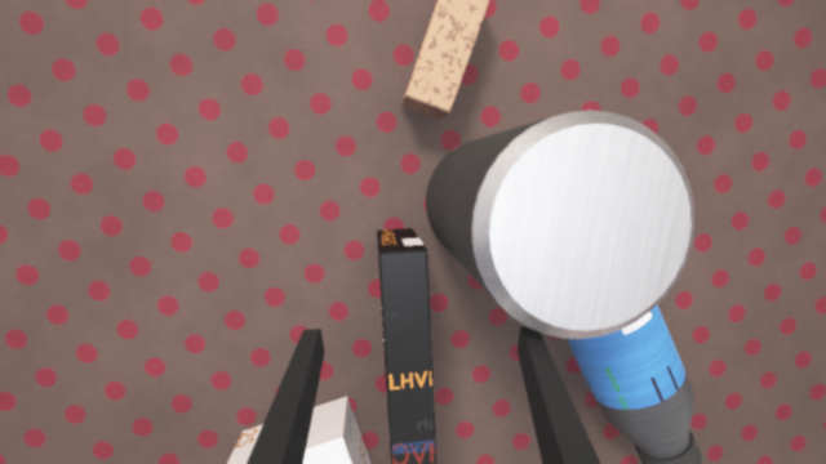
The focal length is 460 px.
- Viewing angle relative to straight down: 9°
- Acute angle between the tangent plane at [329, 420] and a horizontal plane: 90°
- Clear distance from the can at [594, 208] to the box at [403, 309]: 0.9 centimeters
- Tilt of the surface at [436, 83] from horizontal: 0°
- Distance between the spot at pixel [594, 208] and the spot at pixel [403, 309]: 8.5 centimeters
